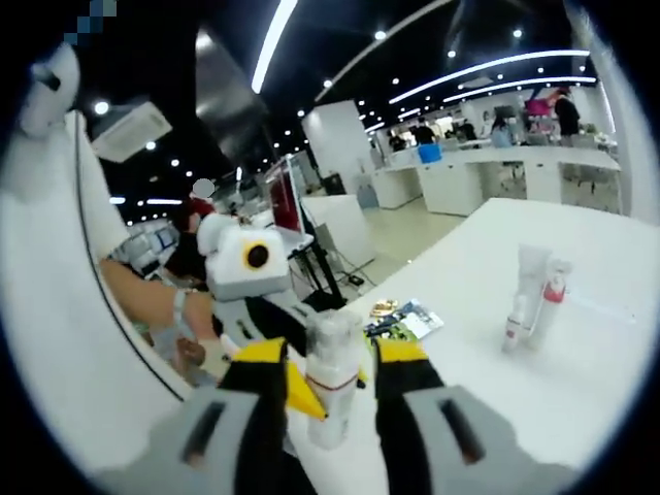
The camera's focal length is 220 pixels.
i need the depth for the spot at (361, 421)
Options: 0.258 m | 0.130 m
0.258 m
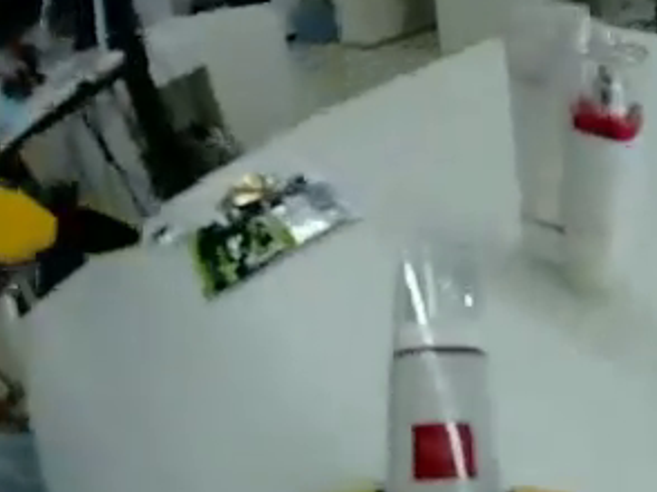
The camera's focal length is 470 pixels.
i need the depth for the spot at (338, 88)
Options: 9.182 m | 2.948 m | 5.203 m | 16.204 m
2.948 m
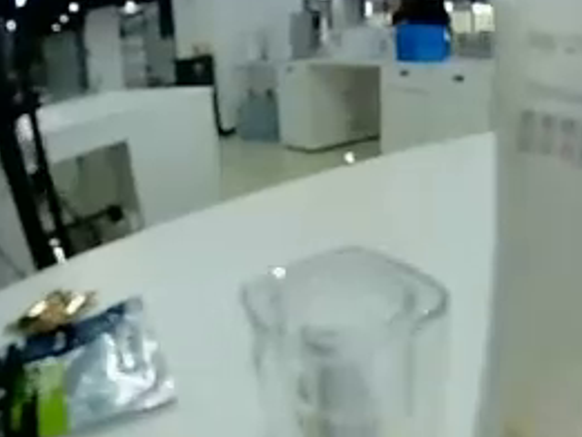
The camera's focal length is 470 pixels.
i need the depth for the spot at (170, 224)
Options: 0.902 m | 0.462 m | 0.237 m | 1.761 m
0.462 m
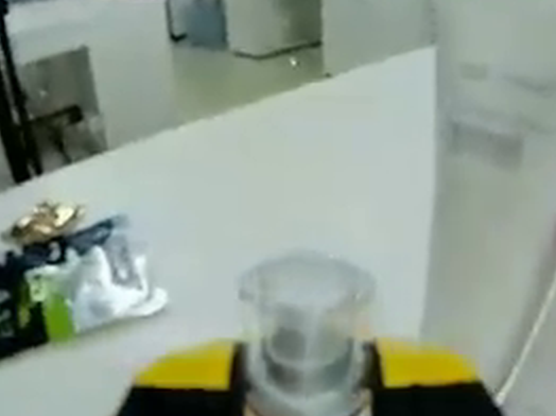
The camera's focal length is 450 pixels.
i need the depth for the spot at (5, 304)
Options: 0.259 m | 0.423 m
0.259 m
